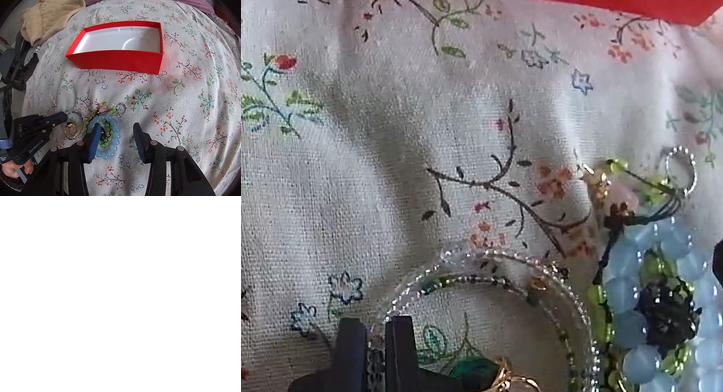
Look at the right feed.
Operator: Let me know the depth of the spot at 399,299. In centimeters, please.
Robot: 13.1 cm
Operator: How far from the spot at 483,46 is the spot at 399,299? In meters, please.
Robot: 0.086 m
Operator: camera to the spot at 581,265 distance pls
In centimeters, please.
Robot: 15.4 cm
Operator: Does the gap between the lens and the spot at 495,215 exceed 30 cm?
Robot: No
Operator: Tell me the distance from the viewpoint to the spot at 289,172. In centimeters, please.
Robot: 12.4 cm
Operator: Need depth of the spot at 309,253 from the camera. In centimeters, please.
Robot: 12.2 cm
